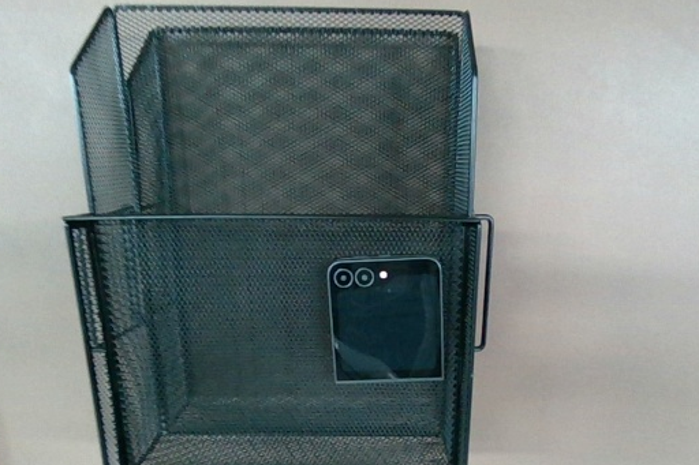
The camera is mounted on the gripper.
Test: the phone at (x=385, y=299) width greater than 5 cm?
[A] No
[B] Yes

B

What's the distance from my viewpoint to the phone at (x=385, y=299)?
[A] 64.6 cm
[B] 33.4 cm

B

